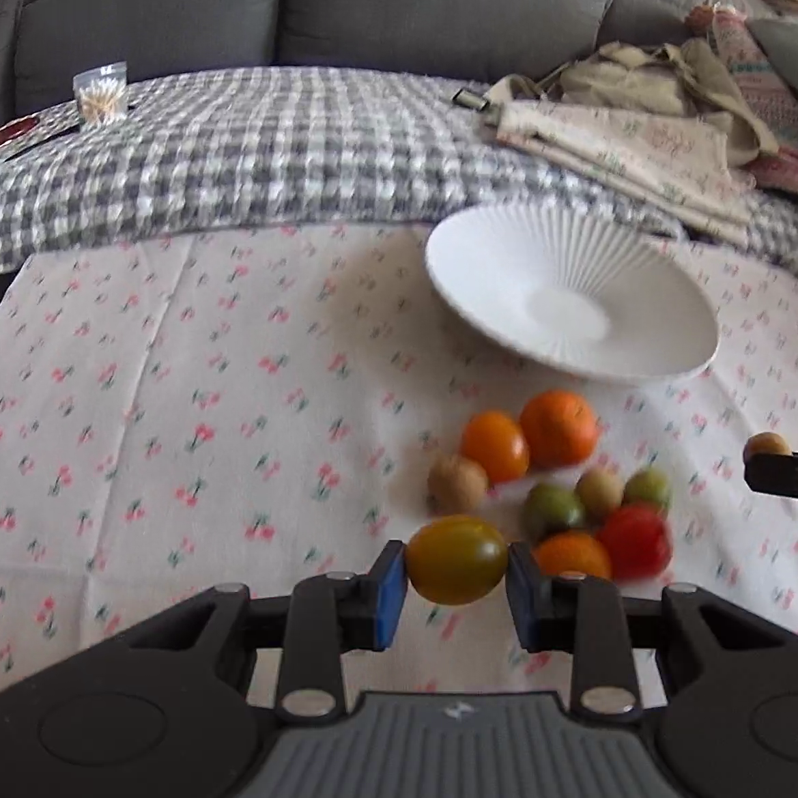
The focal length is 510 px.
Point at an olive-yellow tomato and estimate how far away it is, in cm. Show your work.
Location: (454, 558)
Edge pixels: (456, 515), (456, 605)
Size in pixels = 605 - 515 = 90 px
Actual size: about 2.6 cm
Distance = focal length * actual size / size in pixels = 510 * 2.6 / 90 = 14.7 cm
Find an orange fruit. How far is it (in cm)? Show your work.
Location: (557, 420)
Edge pixels: (548, 391), (573, 464)
Size in pixels = sqrt((573 - 548)^2 + (464 - 391)^2) = 77 px
Actual size: about 4.0 cm
Distance = focal length * actual size / size in pixels = 510 * 4.0 / 77 = 26.5 cm
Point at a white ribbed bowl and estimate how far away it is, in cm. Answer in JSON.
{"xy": [572, 290], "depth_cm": 38.5}
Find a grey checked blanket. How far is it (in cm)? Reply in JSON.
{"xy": [223, 149], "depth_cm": 37.3}
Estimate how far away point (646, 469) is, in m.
0.262
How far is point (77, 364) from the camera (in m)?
0.269
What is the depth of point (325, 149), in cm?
39.7
